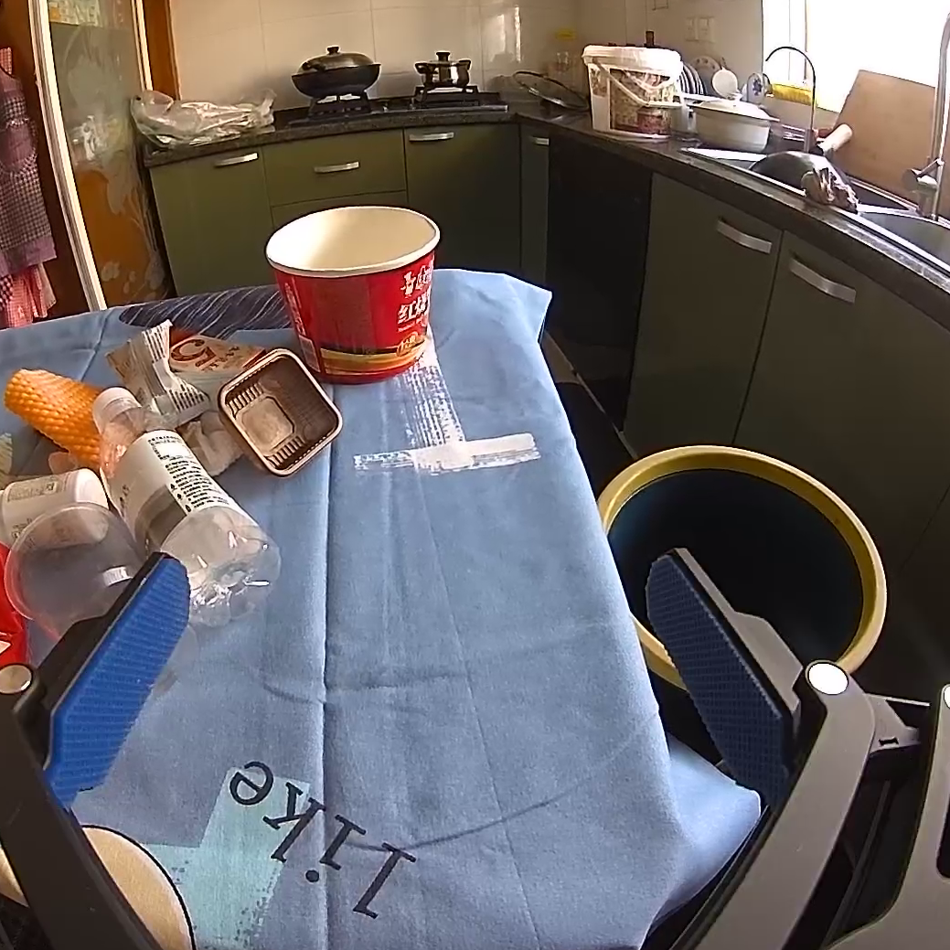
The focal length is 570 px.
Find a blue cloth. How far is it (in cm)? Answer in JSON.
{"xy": [462, 626], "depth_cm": 26.0}
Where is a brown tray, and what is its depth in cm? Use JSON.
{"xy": [279, 421], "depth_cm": 37.2}
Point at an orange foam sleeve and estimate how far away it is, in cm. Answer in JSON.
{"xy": [56, 400], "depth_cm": 34.6}
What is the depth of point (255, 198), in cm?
178.0
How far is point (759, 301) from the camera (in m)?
0.750
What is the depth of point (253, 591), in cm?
27.1
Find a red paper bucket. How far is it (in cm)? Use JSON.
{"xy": [357, 292], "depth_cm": 38.8}
